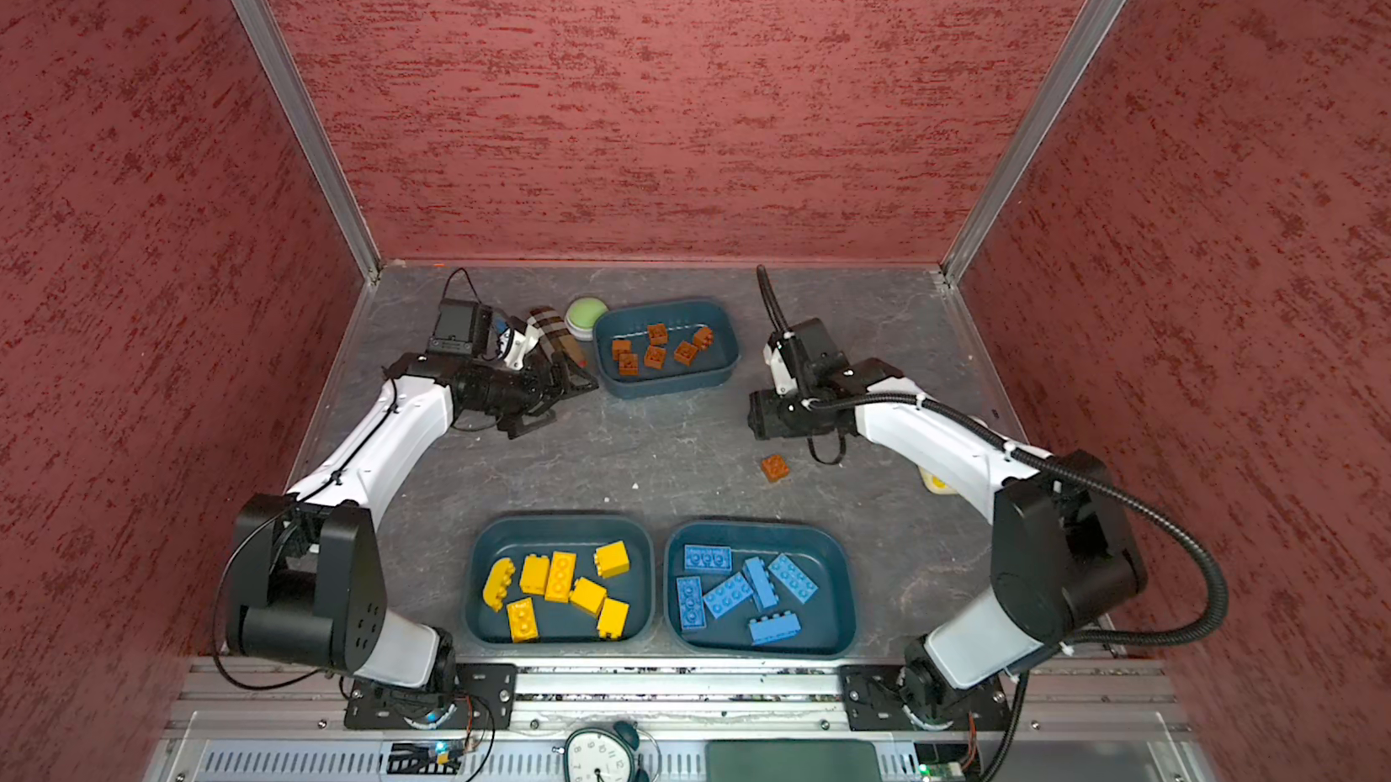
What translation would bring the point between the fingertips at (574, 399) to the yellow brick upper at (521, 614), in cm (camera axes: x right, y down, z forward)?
-6.5, 27.7, -5.1
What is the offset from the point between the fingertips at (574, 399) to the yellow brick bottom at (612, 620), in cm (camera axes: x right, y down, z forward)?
5.6, 27.6, -7.1
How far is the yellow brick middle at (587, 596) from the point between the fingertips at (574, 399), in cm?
26.1
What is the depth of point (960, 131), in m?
1.053
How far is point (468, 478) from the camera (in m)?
0.947
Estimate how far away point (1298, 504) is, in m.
0.624
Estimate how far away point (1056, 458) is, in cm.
49.1
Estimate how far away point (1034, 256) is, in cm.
104.4
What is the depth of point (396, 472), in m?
0.530
